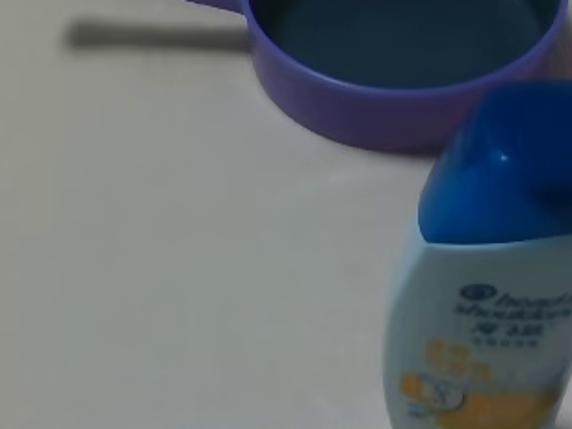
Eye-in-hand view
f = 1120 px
Tell me how far into the scene point (208, 147) sits, measured from the camera. Round it.
48 centimetres
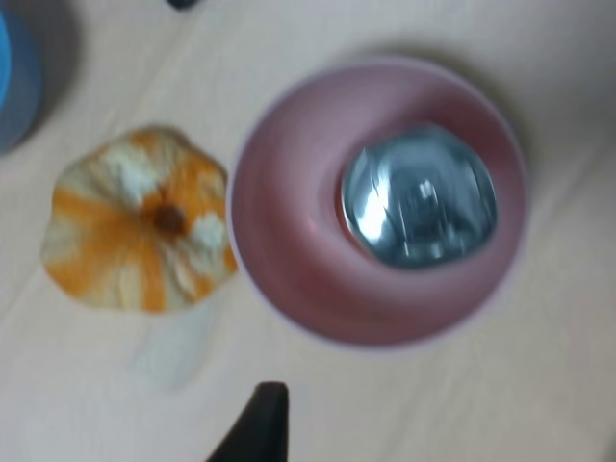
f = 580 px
Tell me how far into the scene point (46, 352) sits, measured from the camera. Round it.
36 centimetres
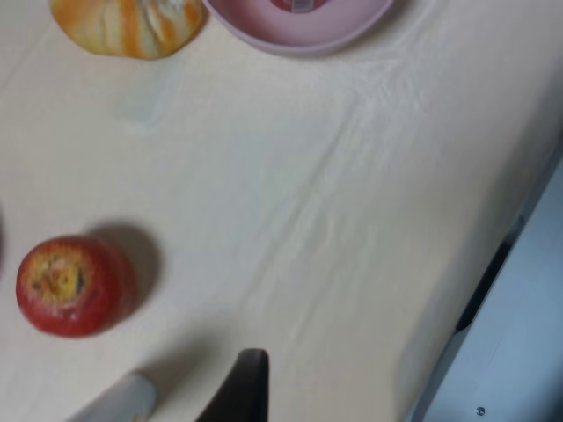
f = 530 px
Tell me how far into the scene point (295, 217) sits, measured from the camera. Round it.
41 centimetres
